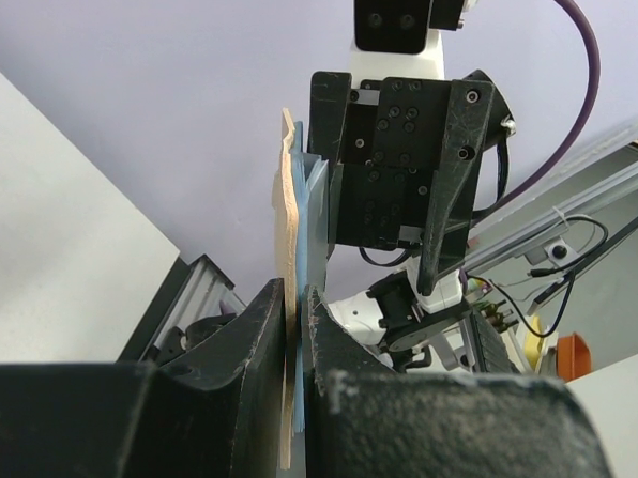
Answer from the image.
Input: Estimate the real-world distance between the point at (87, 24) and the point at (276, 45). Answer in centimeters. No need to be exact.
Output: ~30 centimeters
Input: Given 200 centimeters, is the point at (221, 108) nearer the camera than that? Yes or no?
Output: yes
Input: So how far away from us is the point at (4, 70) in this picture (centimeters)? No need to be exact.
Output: The camera is 66 centimeters from the point at (4, 70).
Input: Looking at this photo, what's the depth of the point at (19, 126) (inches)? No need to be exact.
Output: It's 24 inches away.
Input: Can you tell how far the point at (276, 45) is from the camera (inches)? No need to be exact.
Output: Approximately 26 inches.
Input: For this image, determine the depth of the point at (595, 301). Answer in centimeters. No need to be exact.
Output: Approximately 296 centimeters.
